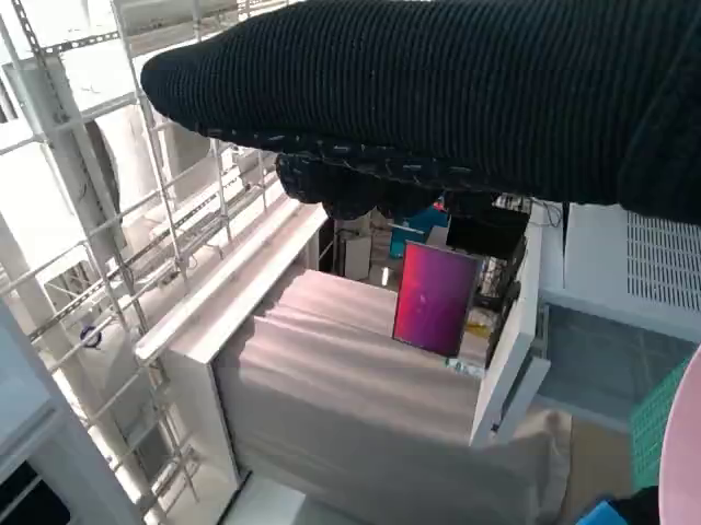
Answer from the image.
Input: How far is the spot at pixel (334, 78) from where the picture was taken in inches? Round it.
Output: roughly 3 in
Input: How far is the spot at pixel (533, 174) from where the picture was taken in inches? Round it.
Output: roughly 3 in
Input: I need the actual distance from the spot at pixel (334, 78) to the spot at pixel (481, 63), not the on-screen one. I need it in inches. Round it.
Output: roughly 1 in
